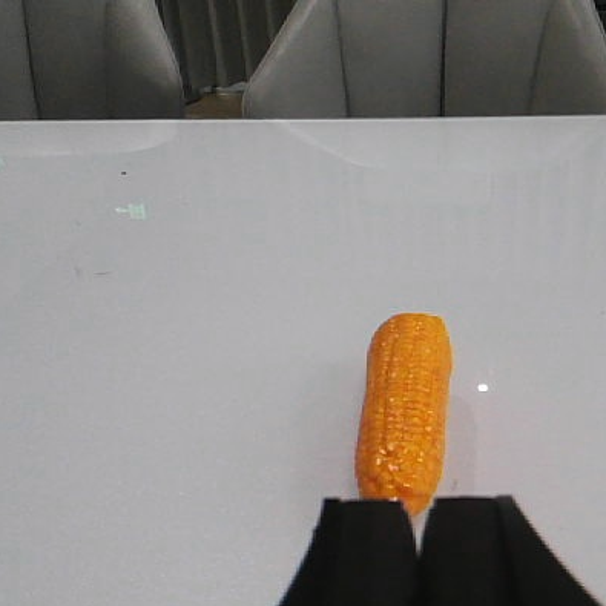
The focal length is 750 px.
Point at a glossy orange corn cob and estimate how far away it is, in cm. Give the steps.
Position in the image: (408, 401)
Endpoints: (362, 408), (447, 418)
Apparent span = √((447 - 362)² + (418 - 408)²) = 86 px
True span ≈ 4.0 cm
Depth = focal length · true span / apparent span = 750 · 4.0 / 86 = 34.9 cm
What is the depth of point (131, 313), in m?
0.495
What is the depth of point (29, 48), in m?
1.124
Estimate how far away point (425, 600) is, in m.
0.092
